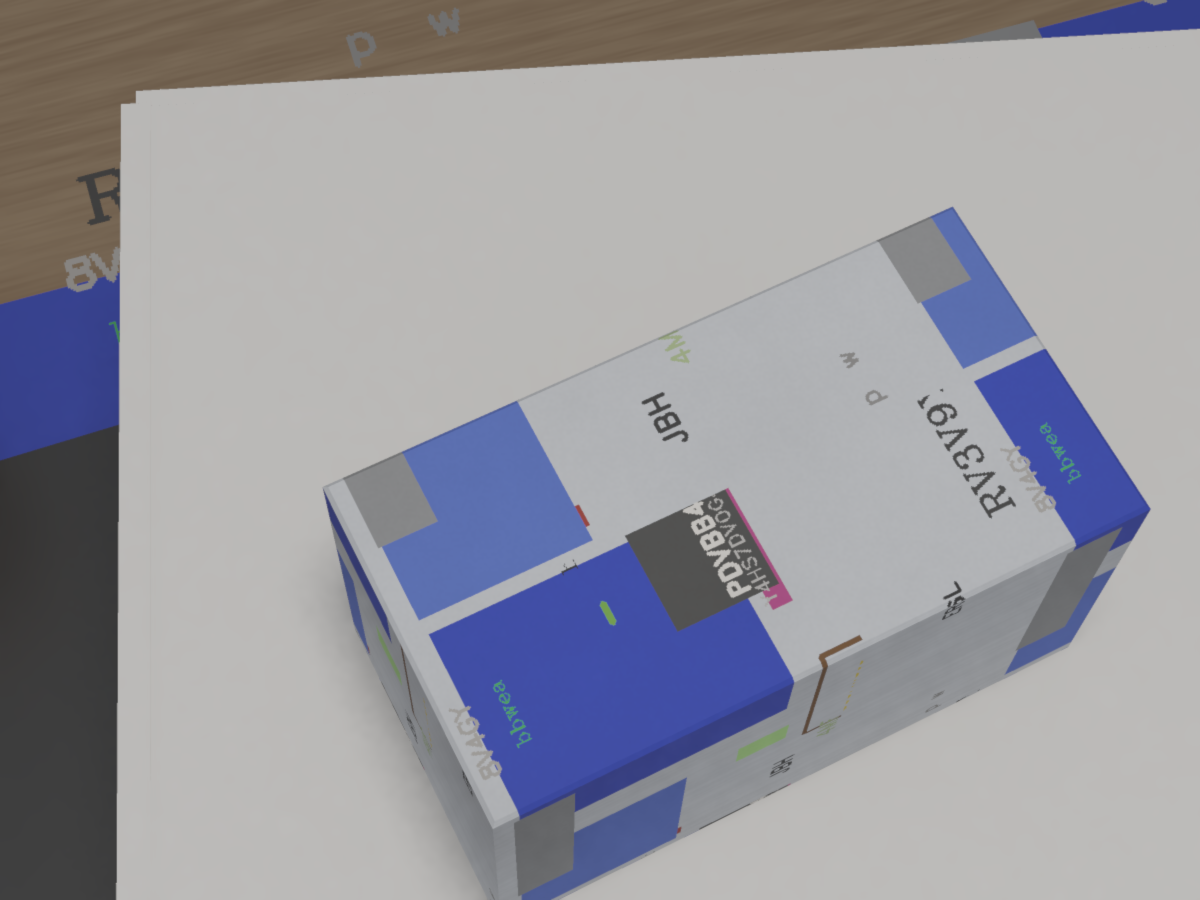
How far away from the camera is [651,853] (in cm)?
43.4

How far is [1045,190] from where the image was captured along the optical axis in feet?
1.630

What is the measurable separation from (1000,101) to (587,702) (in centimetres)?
19.9

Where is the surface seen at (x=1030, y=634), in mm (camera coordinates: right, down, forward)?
(80, 34, 428)

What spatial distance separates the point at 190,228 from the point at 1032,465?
194mm

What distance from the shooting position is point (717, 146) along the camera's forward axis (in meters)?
0.500

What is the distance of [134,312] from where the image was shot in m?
0.480

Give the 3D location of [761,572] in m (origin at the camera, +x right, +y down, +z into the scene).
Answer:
(0.027, 0.020, 0.383)

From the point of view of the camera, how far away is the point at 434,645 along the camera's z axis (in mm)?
377

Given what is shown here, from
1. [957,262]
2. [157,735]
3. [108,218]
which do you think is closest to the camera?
[957,262]

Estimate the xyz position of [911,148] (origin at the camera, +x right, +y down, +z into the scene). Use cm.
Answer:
(6.8, -6.5, 50.1)

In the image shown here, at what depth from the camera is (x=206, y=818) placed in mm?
436

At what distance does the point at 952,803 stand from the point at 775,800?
34 mm

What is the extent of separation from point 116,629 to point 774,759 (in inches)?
10.76

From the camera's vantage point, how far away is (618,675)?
1.231 feet

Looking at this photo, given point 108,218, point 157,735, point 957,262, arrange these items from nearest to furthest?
point 957,262, point 157,735, point 108,218

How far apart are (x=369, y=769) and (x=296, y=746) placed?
0.049 ft

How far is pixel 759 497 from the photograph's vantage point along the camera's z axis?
389 mm

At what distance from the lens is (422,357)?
0.477 meters

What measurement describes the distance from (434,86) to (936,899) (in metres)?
0.205

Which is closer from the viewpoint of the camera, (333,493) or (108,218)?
(333,493)

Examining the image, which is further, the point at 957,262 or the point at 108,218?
the point at 108,218
